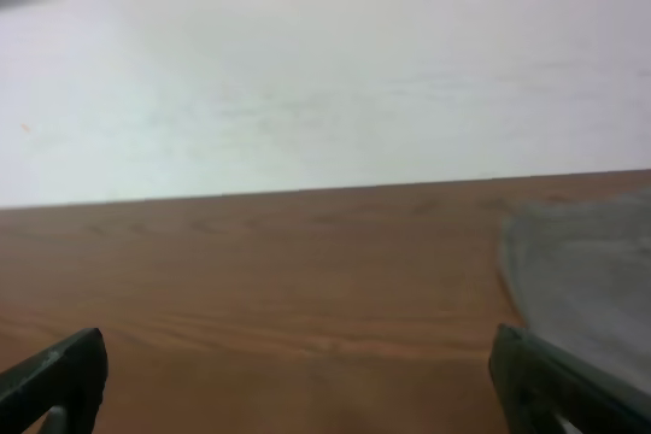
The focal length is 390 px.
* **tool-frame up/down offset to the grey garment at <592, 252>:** 123 millimetres down
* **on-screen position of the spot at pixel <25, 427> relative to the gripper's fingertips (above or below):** below
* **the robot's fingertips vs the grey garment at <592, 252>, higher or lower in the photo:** lower
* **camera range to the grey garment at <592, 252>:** 387 millimetres
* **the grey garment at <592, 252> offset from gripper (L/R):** 295 millimetres to the right
